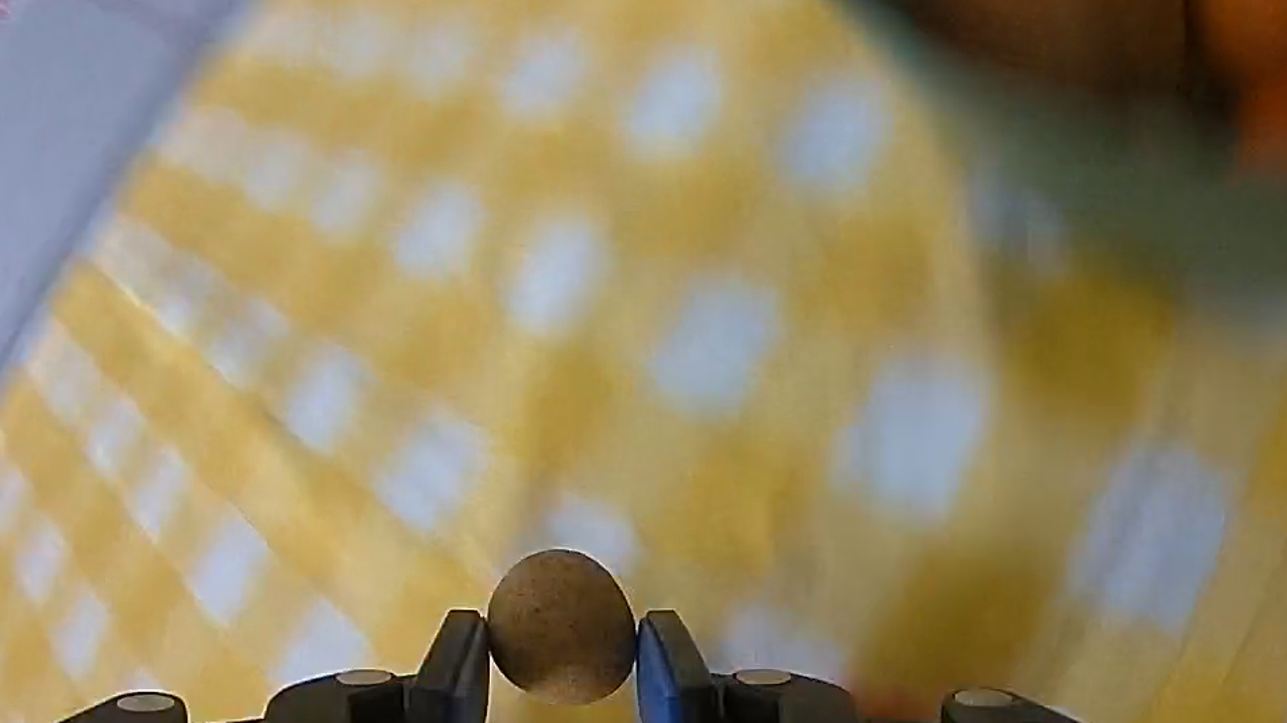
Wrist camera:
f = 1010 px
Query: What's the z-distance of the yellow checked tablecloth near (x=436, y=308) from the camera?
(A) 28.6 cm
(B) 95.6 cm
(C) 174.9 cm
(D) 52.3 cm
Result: (A) 28.6 cm
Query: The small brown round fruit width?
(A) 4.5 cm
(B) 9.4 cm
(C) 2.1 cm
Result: (C) 2.1 cm
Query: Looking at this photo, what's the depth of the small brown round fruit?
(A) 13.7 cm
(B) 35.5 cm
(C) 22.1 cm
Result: (A) 13.7 cm
